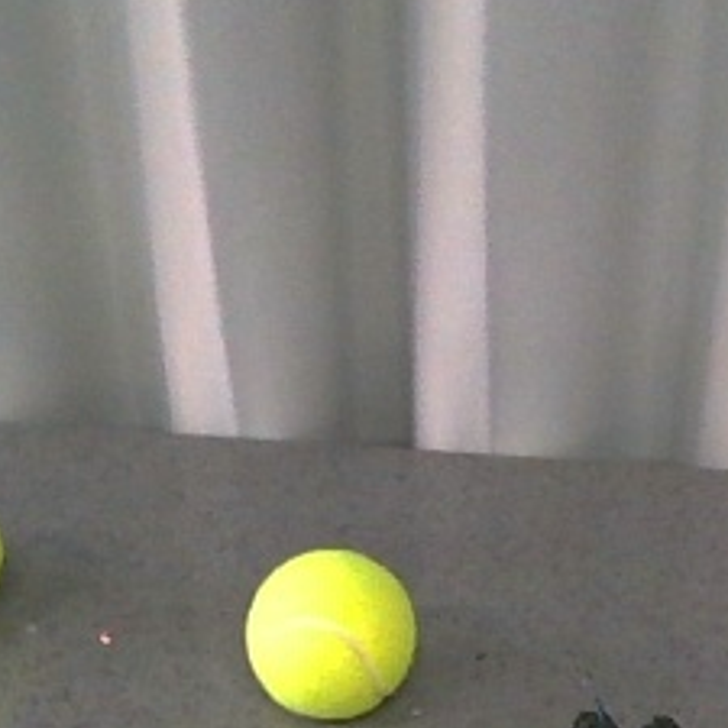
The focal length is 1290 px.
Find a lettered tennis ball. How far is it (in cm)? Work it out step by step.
Pixel: (331, 616)
Edge pixels: (247, 635), (415, 635)
Apparent size = 415 - 247 = 168 px
Actual size ≈ 6.6 cm
Depth = focal length · actual size / apparent size = 1290 · 6.6 / 168 = 50.7 cm
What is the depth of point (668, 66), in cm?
62.9
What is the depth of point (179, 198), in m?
0.655
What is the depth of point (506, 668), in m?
0.555
